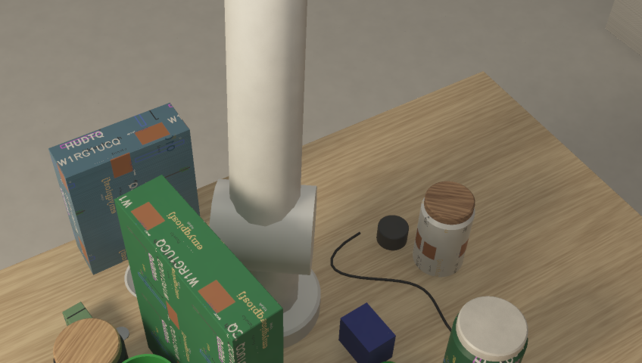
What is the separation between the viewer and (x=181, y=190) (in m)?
1.131

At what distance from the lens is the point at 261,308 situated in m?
0.782

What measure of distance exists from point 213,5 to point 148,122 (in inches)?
65.72

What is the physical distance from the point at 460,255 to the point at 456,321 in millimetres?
166

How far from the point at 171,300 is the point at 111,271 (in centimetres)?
31.3

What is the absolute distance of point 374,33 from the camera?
2.595 meters

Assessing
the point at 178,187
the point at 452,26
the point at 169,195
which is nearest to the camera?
the point at 169,195

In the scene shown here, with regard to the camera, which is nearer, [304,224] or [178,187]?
[304,224]

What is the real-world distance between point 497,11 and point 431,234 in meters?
1.745

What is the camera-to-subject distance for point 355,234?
1202 millimetres

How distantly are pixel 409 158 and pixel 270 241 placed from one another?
0.419m

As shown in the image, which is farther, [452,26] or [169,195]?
[452,26]

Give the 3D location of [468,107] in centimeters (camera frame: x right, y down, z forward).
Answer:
(23.8, -11.9, 138.8)

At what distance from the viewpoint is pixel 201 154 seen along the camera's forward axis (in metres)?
2.239

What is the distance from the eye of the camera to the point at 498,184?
1.278m

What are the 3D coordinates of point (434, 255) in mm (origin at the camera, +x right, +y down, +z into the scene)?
(149, 96, 1122)

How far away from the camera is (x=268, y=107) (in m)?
0.857

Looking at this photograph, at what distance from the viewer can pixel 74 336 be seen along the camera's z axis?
0.962m

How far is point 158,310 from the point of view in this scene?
93.5 cm

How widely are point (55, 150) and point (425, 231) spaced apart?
470 mm

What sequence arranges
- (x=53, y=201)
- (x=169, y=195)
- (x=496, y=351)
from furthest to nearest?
(x=53, y=201), (x=496, y=351), (x=169, y=195)

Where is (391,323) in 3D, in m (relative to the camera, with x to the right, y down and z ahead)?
(0.091, 0.183, 1.111)

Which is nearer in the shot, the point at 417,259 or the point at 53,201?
the point at 417,259
